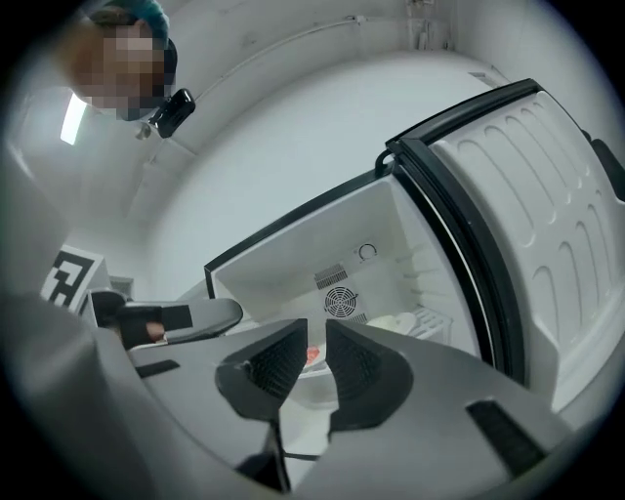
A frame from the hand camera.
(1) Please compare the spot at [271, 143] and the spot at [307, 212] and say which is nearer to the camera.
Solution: spot at [307, 212]
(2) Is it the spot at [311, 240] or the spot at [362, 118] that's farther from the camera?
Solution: spot at [362, 118]
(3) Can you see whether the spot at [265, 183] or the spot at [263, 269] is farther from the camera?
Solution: spot at [265, 183]
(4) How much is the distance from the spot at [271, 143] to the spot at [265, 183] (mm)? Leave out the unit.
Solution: 358
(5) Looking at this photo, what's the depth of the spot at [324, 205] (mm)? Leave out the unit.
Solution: 216
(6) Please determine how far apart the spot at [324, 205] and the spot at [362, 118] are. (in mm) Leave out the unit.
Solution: 916
